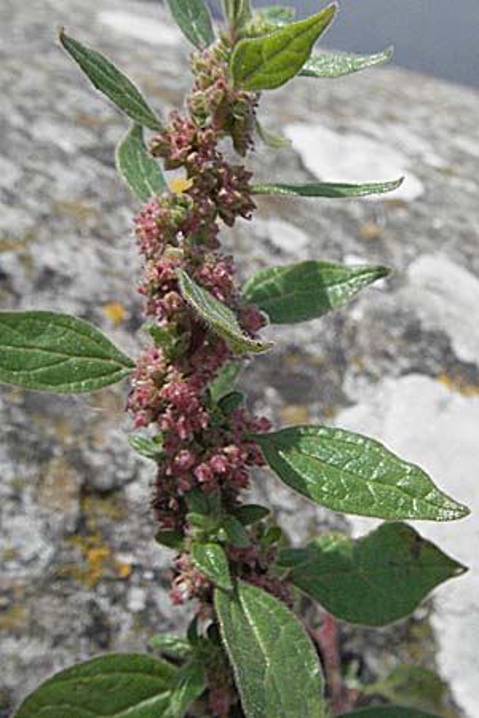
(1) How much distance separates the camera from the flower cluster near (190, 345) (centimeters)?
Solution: Roughly 23.8 cm from the viewpoint.
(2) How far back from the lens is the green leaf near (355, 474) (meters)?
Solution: About 0.231 m from the camera.
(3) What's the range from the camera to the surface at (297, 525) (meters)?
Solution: It's roughly 0.335 m from the lens.
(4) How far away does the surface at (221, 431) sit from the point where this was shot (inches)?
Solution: About 9.5 in.
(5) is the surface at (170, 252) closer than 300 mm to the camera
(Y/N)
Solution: Y
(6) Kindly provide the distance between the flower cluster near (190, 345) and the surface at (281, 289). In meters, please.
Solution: It's about 0.025 m.
